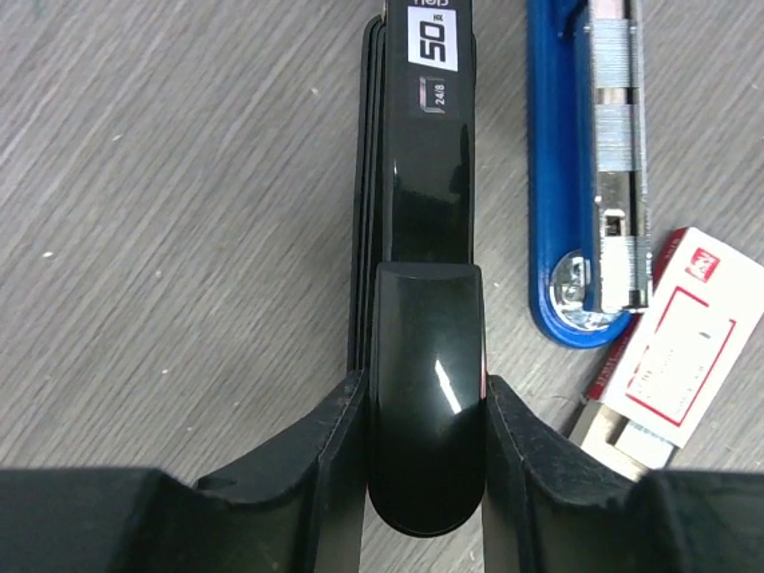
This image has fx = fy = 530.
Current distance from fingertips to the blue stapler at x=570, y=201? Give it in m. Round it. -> The gap is 0.08 meters.
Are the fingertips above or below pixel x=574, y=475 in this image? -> In the image, the fingertips are above pixel x=574, y=475.
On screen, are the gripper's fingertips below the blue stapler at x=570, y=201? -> Yes.
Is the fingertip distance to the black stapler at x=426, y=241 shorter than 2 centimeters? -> no
